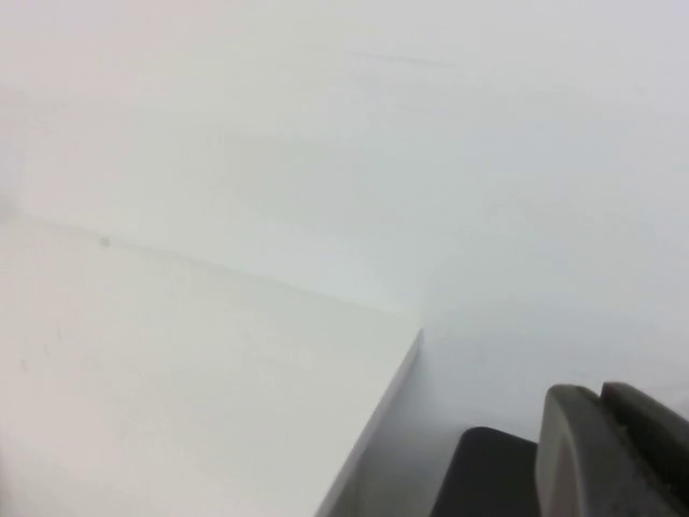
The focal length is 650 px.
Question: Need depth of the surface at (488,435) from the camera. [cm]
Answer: It's 77.6 centimetres away.

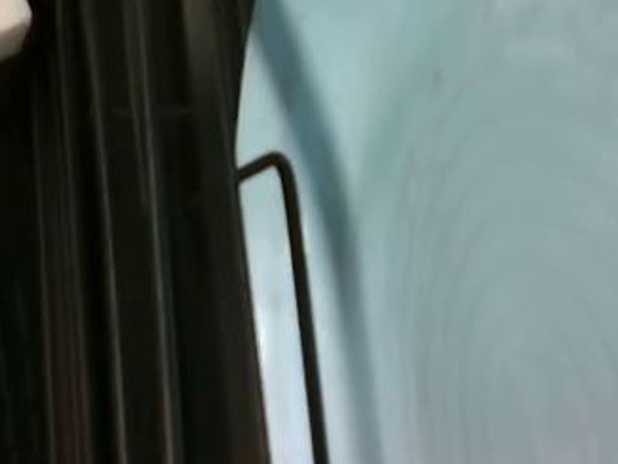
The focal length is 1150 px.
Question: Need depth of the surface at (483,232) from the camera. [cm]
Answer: It's 19.8 centimetres away.

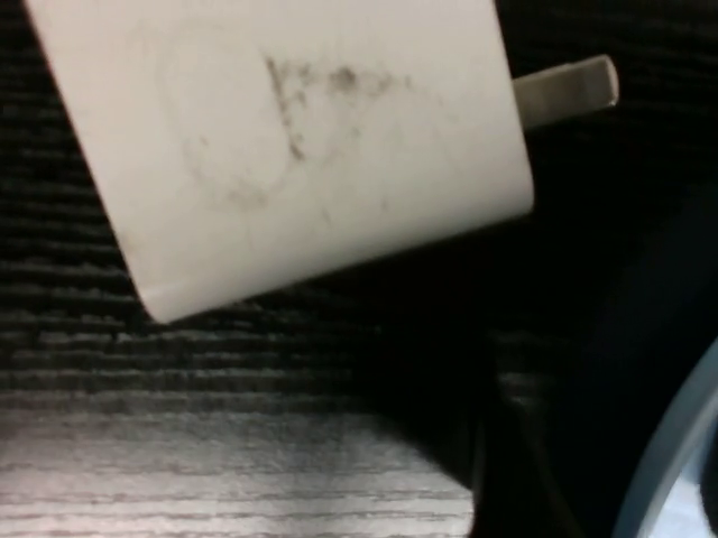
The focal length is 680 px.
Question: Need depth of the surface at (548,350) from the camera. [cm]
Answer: It's 12.6 centimetres away.

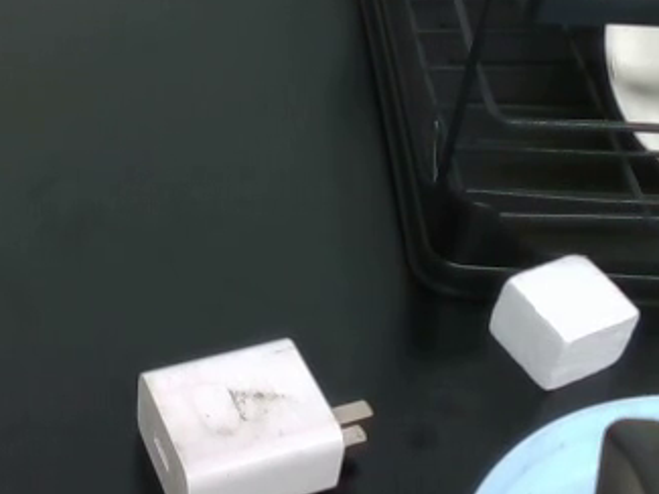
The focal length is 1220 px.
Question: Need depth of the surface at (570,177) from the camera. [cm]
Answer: It's 53.9 centimetres away.

